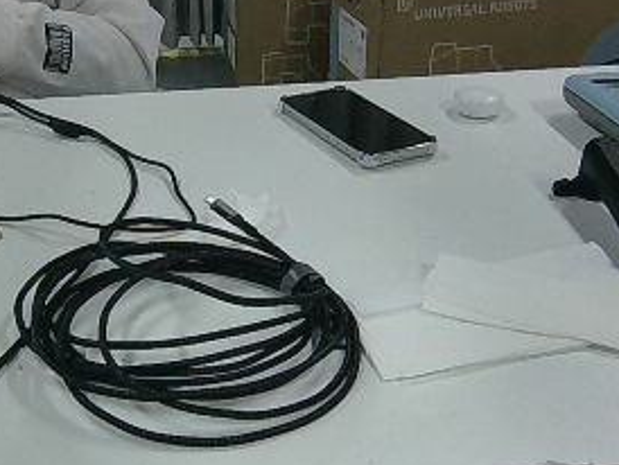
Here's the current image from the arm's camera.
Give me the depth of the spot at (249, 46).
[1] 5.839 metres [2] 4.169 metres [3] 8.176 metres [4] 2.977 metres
4
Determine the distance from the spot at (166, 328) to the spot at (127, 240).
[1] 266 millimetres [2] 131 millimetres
2
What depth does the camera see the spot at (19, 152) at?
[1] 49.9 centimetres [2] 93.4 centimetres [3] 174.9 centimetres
2
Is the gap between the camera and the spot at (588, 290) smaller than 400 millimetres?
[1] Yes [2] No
2
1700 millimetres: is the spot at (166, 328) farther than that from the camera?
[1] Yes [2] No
2
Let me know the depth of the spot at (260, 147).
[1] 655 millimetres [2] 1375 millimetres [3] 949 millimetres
3
